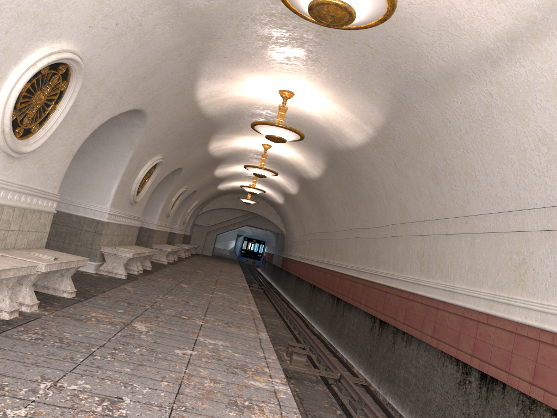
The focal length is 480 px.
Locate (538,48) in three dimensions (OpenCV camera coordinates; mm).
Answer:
(2277, -1404, 4229)

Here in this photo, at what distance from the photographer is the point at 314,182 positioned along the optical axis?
1489cm

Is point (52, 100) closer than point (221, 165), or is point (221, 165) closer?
point (52, 100)

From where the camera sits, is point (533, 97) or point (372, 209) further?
point (372, 209)

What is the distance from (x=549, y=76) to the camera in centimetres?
430

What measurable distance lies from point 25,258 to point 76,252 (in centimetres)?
430

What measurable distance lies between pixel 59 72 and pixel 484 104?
4514 millimetres

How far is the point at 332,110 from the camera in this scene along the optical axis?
8897 mm

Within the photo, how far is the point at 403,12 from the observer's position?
5.13 m

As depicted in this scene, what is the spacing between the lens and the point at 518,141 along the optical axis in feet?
16.8

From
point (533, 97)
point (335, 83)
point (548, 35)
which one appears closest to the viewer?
point (548, 35)

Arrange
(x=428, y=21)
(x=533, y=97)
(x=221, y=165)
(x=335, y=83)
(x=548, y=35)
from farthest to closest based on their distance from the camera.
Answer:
(x=221, y=165) > (x=335, y=83) > (x=428, y=21) > (x=533, y=97) > (x=548, y=35)

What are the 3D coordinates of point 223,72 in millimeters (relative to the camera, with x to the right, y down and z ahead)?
(-891, -2200, 7787)

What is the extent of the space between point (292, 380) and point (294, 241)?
51.6 ft

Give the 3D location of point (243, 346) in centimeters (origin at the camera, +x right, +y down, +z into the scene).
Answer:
(-39, 156, 547)

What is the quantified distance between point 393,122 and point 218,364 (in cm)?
481

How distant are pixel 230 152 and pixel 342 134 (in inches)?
228

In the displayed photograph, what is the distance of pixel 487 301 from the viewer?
5.93m

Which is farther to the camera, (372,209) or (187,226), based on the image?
(187,226)

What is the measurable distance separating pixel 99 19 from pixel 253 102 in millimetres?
5122

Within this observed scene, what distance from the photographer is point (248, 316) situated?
26.0 feet

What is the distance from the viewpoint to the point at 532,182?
509cm

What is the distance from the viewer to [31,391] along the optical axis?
2852mm
